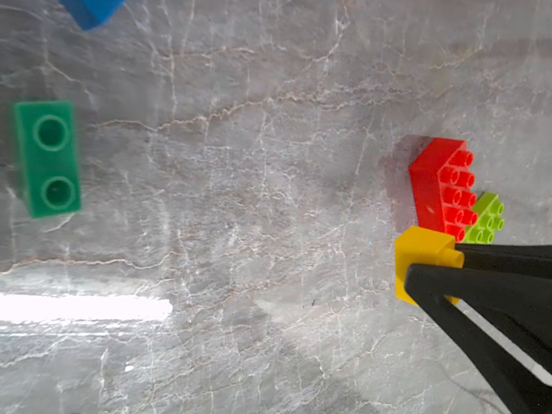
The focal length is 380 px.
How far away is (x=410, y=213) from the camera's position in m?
0.289

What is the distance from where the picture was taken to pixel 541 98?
0.391 metres

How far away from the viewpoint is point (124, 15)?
12.4 centimetres

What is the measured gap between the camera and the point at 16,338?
0.120 m

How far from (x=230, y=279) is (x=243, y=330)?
32 mm

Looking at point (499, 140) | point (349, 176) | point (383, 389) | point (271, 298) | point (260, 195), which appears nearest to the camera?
point (260, 195)

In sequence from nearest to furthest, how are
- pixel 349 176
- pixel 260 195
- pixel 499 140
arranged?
1. pixel 260 195
2. pixel 349 176
3. pixel 499 140

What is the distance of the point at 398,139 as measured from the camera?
25.6cm

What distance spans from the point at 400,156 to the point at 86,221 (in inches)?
7.79

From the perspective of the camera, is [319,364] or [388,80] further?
[319,364]

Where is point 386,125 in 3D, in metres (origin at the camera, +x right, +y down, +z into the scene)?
(0.060, -0.043, 0.244)

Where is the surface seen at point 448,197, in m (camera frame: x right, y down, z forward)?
(0.106, -0.005, 0.279)

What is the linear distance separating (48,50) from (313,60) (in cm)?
11.9

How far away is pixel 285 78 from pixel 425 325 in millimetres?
256

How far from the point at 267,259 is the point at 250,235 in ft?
0.065

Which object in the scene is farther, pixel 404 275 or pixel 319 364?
pixel 319 364

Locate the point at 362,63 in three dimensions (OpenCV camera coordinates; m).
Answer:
(0.041, -0.068, 0.215)

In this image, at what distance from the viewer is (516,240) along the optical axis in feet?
1.469

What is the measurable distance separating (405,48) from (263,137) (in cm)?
10.8

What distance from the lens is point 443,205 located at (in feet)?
0.914

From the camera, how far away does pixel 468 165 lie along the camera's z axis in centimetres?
27.9

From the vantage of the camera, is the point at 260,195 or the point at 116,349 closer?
the point at 116,349

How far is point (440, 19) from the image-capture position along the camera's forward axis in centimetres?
25.3
